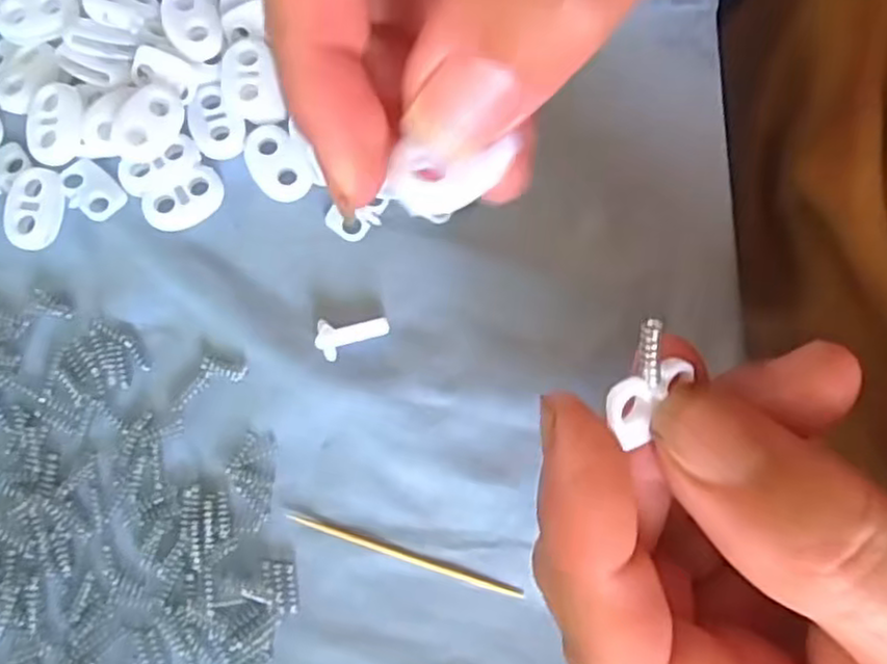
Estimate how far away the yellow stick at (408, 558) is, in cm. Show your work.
Edges: (287, 514), (523, 596)
Real size ~ 6.2 cm
Size in the image = sqrt((523 - 287)**2 + (596 - 514)**2) = 250 px
Focal length ~ 730 px
Distance from the camera = focal length * real size / size in the image = 730 * 6.2 / 250 = 18.1 cm
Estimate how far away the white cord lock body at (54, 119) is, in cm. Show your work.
Edges: (54, 83), (54, 167)
Real size ~ 2.3 cm
Size in the image = 167 - 83 = 84 px
Distance from the camera = focal length * real size / size in the image = 730 * 2.3 / 84 = 20.0 cm
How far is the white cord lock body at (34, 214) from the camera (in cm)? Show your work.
Edges: (34, 166), (34, 251)
Real size ~ 2.3 cm
Size in the image = 251 - 166 = 85 px
Distance from the camera = focal length * real size / size in the image = 730 * 2.3 / 85 = 19.8 cm
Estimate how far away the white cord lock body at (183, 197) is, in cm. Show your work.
Edges: (147, 222), (222, 181)
Real size ~ 2.3 cm
Size in the image = sqrt((222 - 147)**2 + (222 - 181)**2) = 85 px
Distance from the camera = focal length * real size / size in the image = 730 * 2.3 / 85 = 19.8 cm
